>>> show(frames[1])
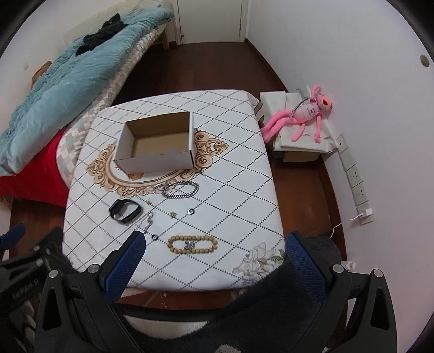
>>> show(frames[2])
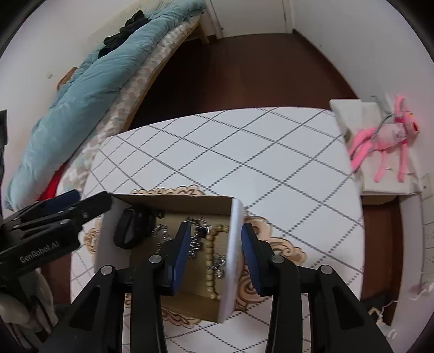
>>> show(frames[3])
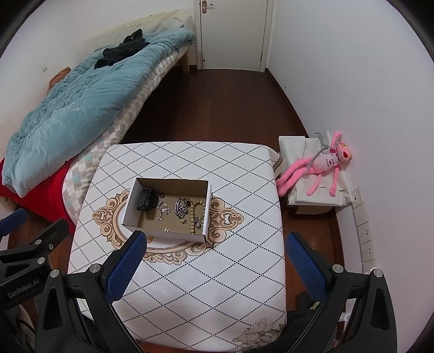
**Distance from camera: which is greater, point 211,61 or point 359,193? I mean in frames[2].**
Point 211,61

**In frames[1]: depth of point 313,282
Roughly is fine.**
Around 7 centimetres

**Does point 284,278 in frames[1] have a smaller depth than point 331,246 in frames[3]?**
Yes

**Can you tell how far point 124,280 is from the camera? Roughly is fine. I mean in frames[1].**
Around 7 centimetres

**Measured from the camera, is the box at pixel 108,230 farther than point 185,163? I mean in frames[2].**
No

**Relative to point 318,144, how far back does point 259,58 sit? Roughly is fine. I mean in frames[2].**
Around 84 centimetres

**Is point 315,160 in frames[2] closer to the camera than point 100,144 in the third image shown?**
Yes

